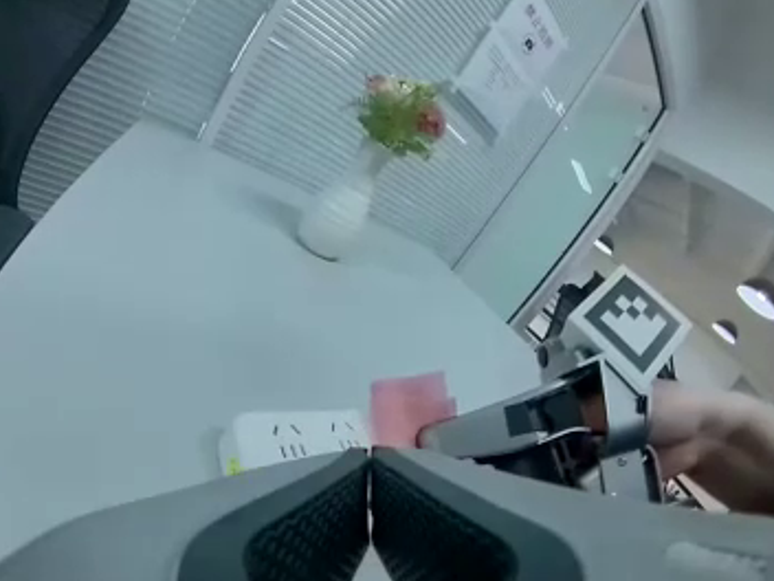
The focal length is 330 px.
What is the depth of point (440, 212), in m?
1.324
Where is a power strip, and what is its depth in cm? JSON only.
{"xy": [297, 436], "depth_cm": 18.4}
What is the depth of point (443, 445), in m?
0.194
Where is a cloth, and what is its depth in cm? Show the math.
Pixel: (410, 401)
Opposite edges: (367, 417), (454, 406)
Size in pixels = sqrt((454 - 367)**2 + (417 - 406)**2) = 88 px
Real size ~ 6.1 cm
Depth = focal length * real size / size in pixels = 330 * 6.1 / 88 = 22.9 cm
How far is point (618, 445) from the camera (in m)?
0.151
